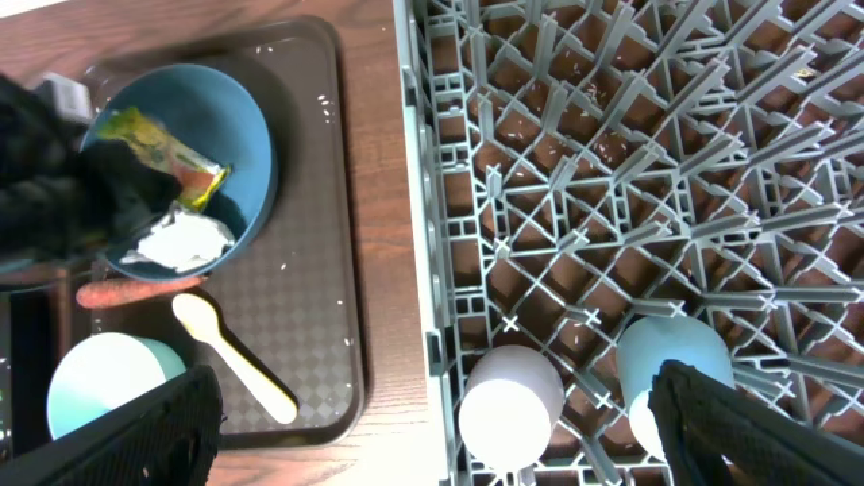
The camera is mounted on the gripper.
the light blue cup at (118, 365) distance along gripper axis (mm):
251
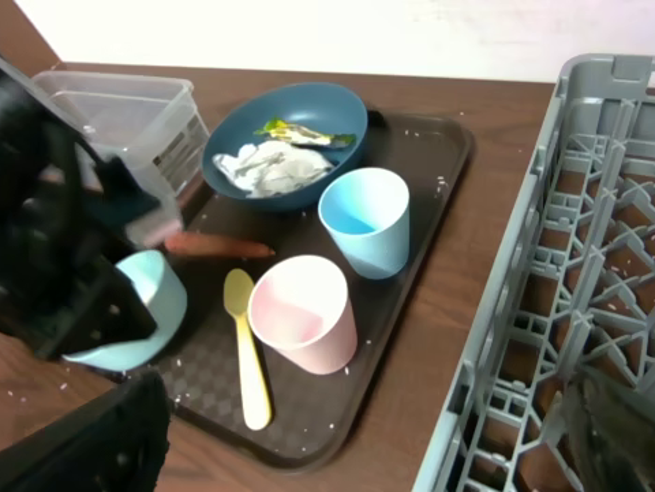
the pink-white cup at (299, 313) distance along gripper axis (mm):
239
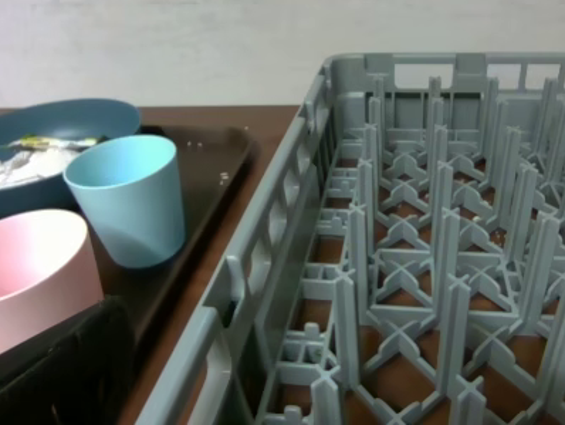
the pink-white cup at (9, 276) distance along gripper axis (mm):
149
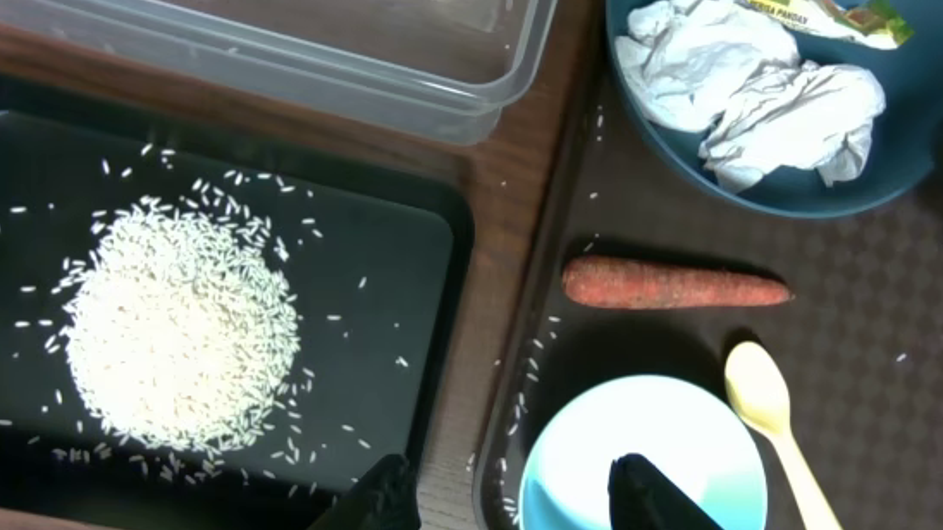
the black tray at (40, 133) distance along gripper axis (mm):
219
